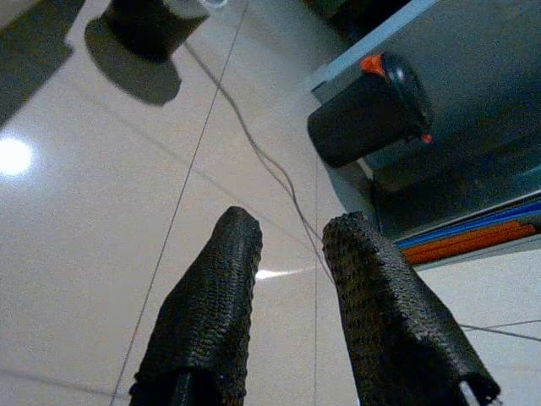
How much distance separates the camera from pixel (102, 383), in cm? approximately 57 centimeters
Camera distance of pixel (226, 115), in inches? approximately 44 inches
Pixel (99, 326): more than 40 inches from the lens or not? no
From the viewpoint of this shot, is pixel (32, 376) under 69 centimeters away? yes
